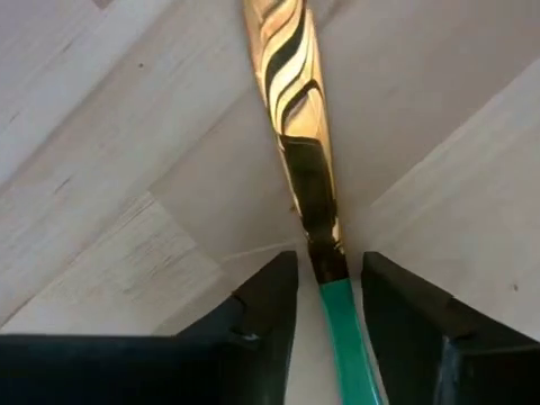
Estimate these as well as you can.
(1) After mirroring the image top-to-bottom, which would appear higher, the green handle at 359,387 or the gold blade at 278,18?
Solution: The green handle.
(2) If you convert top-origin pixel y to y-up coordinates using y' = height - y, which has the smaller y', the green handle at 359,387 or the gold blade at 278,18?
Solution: The green handle.
